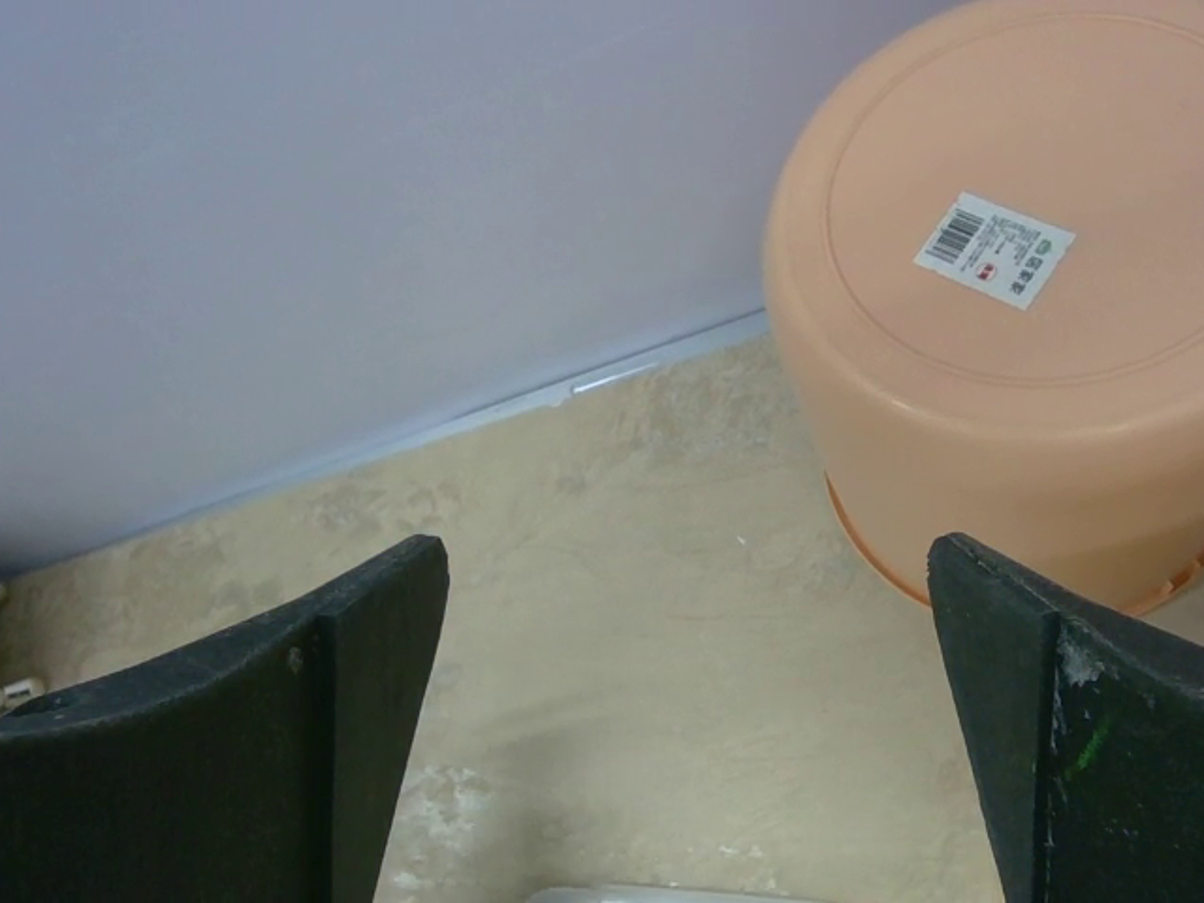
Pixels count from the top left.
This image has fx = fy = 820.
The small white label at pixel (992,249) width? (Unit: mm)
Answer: roughly 40 mm
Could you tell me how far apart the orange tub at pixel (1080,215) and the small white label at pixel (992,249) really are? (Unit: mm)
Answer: roughly 30 mm
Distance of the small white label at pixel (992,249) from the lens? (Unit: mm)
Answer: roughly 273 mm
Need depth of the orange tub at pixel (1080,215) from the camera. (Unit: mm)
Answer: roughly 267 mm
